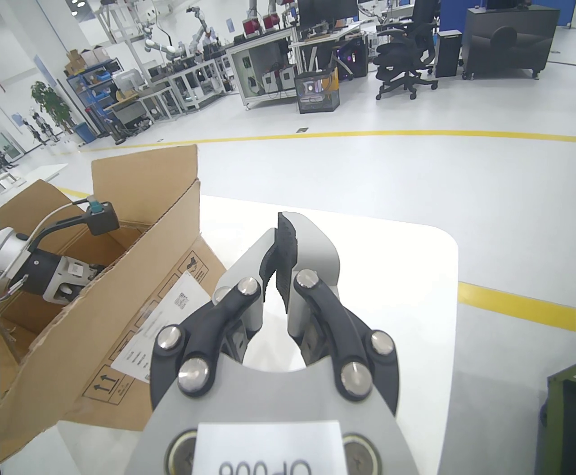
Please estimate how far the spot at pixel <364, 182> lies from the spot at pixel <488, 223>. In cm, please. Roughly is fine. around 79 cm
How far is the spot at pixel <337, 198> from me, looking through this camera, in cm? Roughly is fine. around 154 cm
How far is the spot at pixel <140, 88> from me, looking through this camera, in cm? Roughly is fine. around 458 cm
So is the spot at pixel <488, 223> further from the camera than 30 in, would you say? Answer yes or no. yes
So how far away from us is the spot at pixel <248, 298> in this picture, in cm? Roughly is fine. around 8 cm
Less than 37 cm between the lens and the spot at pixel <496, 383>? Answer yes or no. no
